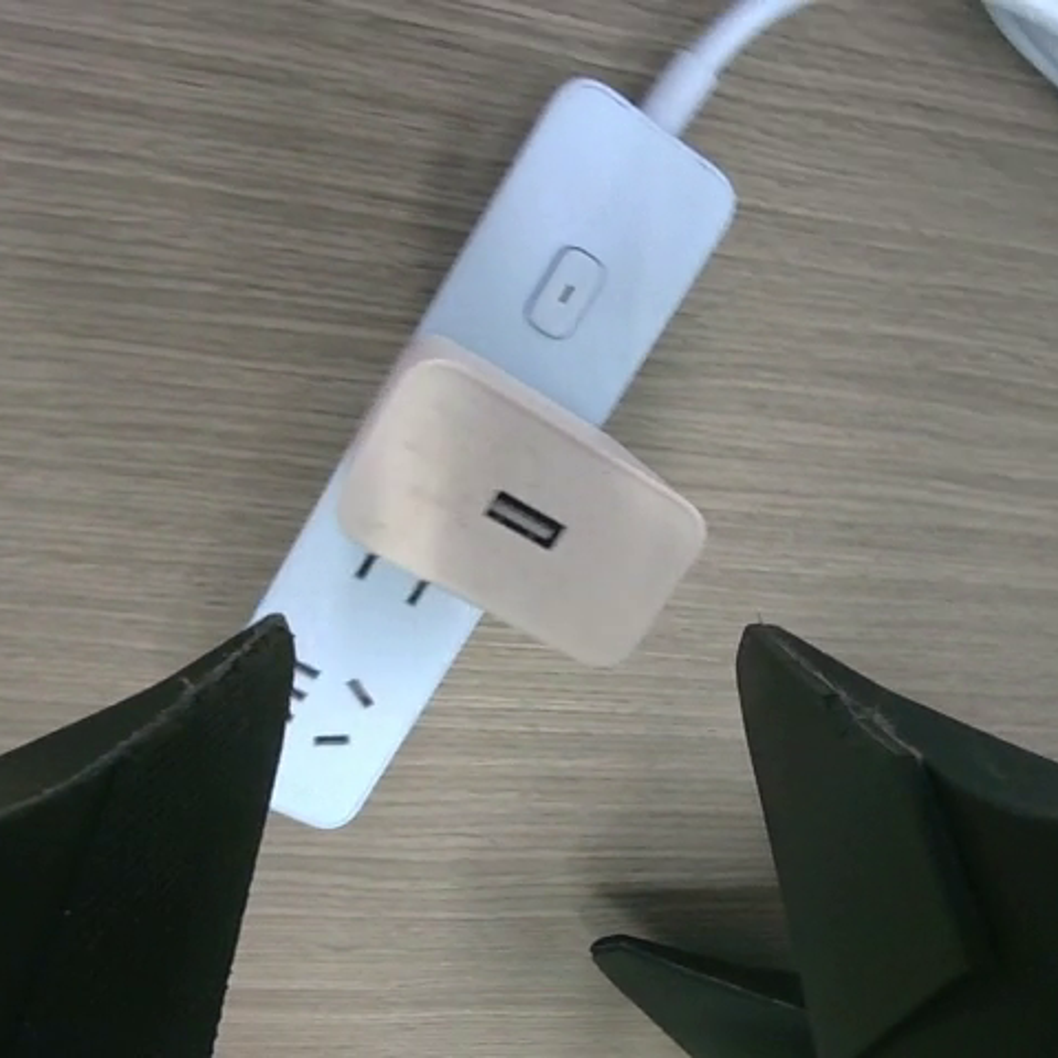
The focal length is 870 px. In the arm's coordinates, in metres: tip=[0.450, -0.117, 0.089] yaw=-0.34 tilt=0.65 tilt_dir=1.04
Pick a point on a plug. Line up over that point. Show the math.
Plug: pixel (483, 490)
Spot straight below the gripper: (522, 639)
Offset right in the image ≈ -0.006 m
Offset up in the image ≈ 0.026 m
Image right, in the arm's axes = (cos(yaw), sin(yaw)) = (cos(-0.34), sin(-0.34)) = (0.943, -0.333)
Image up, in the arm's axes = (-sin(yaw), cos(yaw)) = (0.333, 0.943)
Move = offset right * image right + offset up * image up = -0.006 * (0.943, -0.333) + 0.026 * (0.333, 0.943) = (0.003, 0.027) m
New position = tip + move = (0.450, -0.117) + (0.003, 0.027) = (0.453, -0.090) m
Distance to move = sqrt(0.003^2 + 0.027^2) = 0.027 m
Lined up before moving (within 0.02 m)? 0.027 >= 0.02, so no
